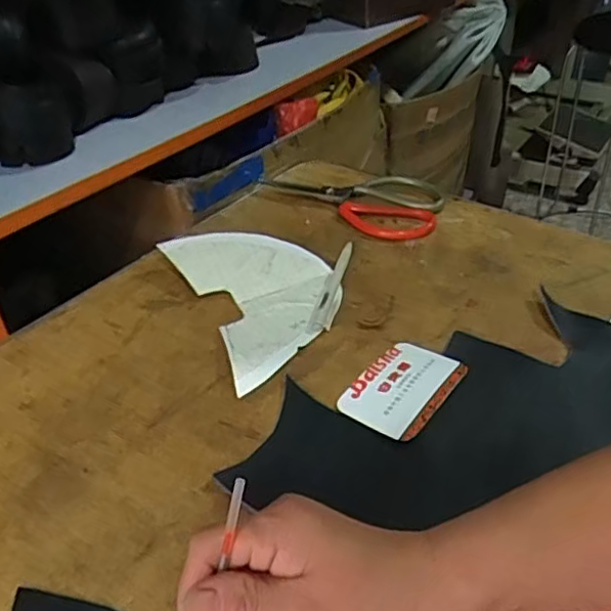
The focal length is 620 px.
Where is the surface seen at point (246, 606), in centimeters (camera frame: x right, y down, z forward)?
(-2.4, 12.2, 25.6)

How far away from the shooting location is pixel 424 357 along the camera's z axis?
0.47 meters

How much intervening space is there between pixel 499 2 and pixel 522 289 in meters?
0.86

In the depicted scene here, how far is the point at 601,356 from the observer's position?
462 mm

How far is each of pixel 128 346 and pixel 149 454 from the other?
0.12 m

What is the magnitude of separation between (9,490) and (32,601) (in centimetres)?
8.0

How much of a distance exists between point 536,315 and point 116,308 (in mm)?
356

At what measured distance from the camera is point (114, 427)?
0.44m

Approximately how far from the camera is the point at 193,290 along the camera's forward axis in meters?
0.55

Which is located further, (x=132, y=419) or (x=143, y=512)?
(x=132, y=419)

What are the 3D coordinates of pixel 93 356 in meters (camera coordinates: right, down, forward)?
(-0.166, 0.040, 0.496)

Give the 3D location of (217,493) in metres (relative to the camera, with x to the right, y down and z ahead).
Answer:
(-0.054, 0.116, 0.390)

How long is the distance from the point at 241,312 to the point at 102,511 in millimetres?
198

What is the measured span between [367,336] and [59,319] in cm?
26.0

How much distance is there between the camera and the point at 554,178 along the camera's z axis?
172.8cm

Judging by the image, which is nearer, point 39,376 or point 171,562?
point 171,562

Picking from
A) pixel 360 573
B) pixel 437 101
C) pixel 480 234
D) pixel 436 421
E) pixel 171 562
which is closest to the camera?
pixel 360 573

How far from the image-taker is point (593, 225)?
163.2 cm

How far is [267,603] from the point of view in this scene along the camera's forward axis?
0.26 metres

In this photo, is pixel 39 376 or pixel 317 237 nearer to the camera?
pixel 39 376

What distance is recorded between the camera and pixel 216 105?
773 mm

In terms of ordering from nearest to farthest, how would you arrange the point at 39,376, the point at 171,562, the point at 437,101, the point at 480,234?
the point at 171,562
the point at 39,376
the point at 480,234
the point at 437,101

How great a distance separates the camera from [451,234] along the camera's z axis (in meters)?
0.61
